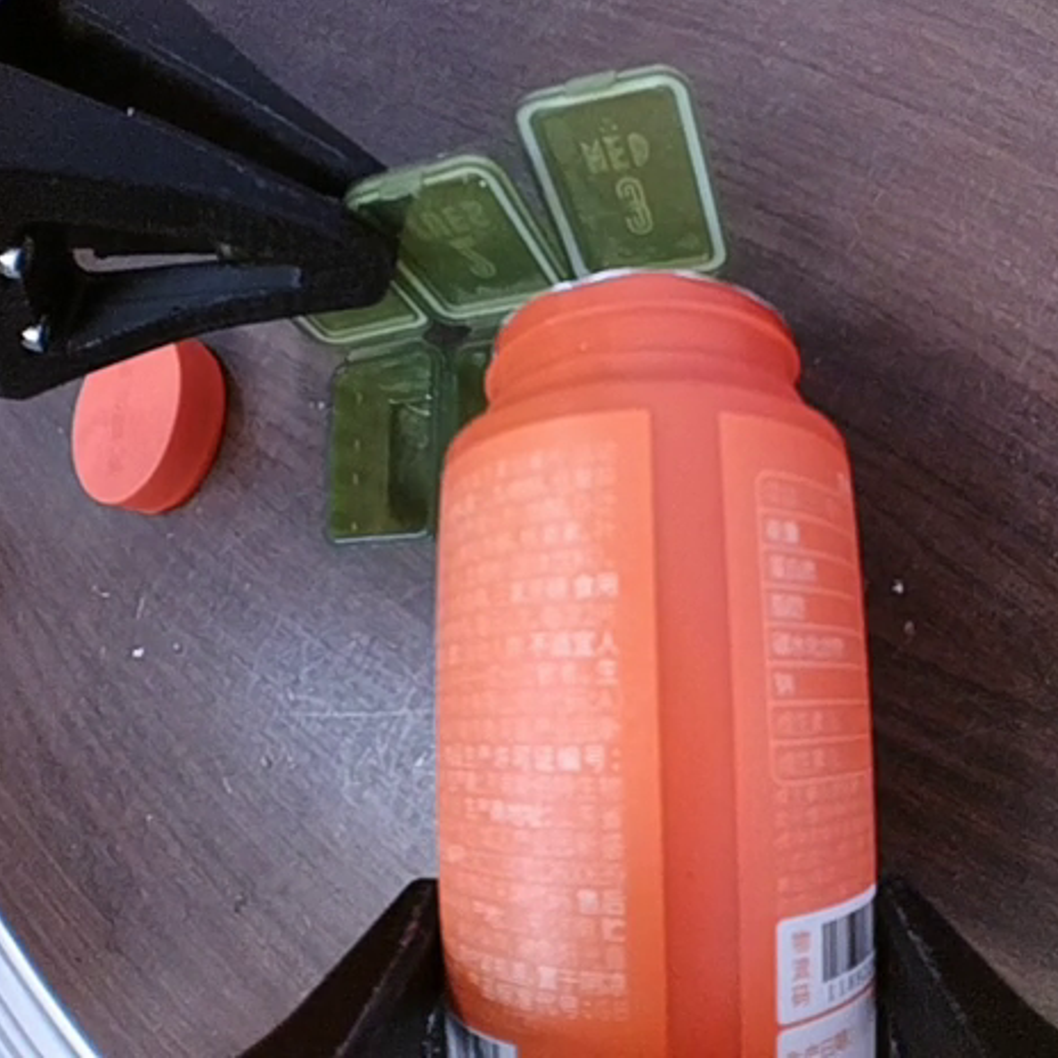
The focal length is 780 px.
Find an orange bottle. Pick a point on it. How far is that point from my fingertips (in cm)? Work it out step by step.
Where the fingertips would meet: pixel (659, 919), depth: about 9.2 cm
Orange bottle: pixel (660, 853), depth: about 6.4 cm
Ahead = object depth - fingertip depth = 6.4 - 9.2 = -2.8 cm
Right of the fingertips: about -0.1 cm
Down from the fingertips: about -2.4 cm
Total distance = sqrt(ahead^2 + right^2 + down^2) = sqrt((-2.8)^2 + (-0.1)^2 + (-2.4)^2) = 3.7 cm
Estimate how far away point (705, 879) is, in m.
0.06
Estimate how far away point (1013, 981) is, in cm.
12.0
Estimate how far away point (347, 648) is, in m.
0.17
